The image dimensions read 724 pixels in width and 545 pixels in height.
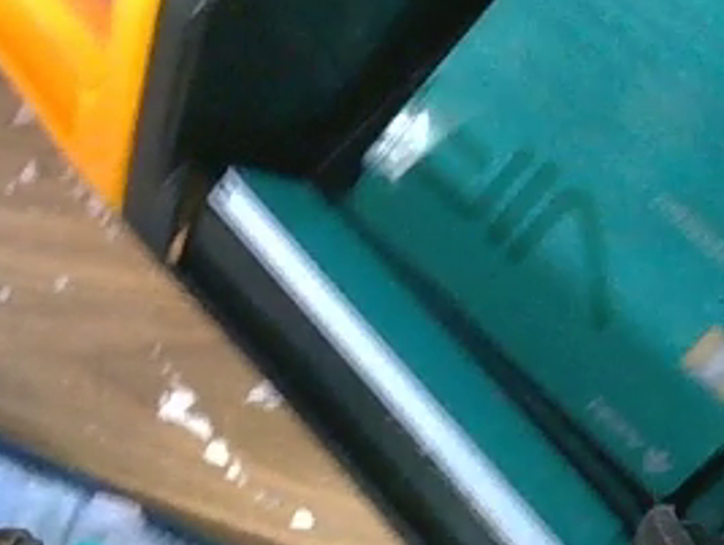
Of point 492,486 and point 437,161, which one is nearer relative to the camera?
point 492,486

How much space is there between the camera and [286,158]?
20.9 centimetres

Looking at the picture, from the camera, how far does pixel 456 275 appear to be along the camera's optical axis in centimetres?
20.9

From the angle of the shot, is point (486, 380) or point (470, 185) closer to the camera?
point (486, 380)

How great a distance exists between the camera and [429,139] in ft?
0.697

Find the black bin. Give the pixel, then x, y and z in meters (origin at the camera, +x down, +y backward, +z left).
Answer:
[288, 28], at (-0.041, -0.174, 0.012)

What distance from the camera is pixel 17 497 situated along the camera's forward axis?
22.4 cm

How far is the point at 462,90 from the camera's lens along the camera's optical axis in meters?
0.211

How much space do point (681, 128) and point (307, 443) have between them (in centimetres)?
9.8

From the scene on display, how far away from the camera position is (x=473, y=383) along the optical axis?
176 mm

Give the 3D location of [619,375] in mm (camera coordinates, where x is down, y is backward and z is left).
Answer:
(19, -197, -47)

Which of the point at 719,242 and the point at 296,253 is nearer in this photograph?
the point at 296,253

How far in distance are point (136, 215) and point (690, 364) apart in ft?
0.345

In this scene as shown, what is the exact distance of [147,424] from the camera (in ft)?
0.765

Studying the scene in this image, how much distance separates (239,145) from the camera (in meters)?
0.193

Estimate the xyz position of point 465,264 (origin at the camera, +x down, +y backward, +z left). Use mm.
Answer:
(-2, -209, -20)

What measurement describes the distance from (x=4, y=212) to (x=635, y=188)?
0.478 feet

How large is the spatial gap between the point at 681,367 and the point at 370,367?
6.4 centimetres
